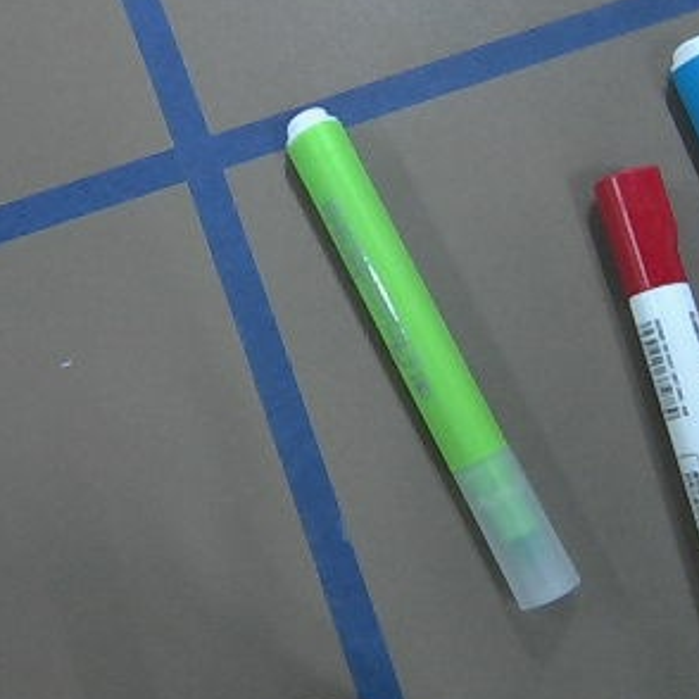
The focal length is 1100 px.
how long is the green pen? It's about 132 millimetres long.
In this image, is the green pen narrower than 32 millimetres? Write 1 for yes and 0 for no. 1
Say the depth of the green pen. Maybe 256 millimetres.
